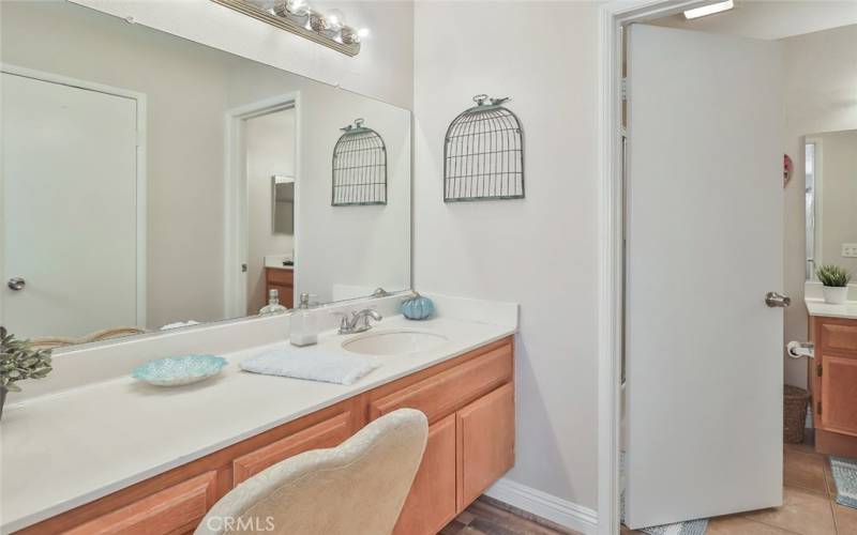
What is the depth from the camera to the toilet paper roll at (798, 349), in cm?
213.3
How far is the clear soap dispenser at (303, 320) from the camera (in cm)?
157.2
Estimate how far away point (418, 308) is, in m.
2.06
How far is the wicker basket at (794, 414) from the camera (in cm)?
247.7
